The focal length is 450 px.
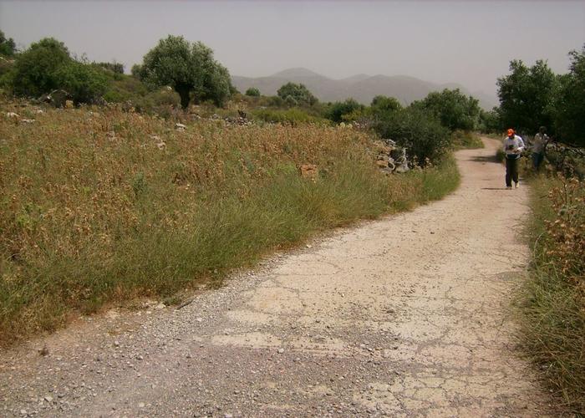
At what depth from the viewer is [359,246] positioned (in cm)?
596

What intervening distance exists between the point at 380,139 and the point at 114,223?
9.88 metres

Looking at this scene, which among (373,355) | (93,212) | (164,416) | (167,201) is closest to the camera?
(164,416)

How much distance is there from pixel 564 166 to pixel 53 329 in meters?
16.0

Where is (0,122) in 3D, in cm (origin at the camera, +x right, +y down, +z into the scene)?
(-567, -168, 865)

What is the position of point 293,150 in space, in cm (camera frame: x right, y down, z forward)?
(2, -115, 882)

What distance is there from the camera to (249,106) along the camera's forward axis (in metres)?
40.5

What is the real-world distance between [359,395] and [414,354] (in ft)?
2.14

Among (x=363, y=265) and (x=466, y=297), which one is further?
(x=363, y=265)

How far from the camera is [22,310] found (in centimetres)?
338

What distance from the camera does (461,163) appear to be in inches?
836

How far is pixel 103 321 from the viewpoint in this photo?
3658 millimetres

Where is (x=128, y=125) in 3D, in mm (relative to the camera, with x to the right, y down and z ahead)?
(-3387, -1715, 9195)

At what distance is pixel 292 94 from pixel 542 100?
45.3m

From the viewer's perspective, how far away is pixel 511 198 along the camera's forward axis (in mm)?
10492

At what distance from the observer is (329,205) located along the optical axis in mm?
6984

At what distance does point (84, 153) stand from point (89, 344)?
13.6ft

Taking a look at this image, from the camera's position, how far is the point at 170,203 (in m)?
5.43

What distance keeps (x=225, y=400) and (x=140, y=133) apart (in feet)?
24.1

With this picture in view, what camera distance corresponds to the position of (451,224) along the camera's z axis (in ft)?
24.4

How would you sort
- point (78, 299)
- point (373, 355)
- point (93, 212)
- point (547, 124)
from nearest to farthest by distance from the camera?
1. point (373, 355)
2. point (78, 299)
3. point (93, 212)
4. point (547, 124)

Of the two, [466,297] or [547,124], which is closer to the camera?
[466,297]

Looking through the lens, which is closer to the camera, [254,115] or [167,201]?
[167,201]
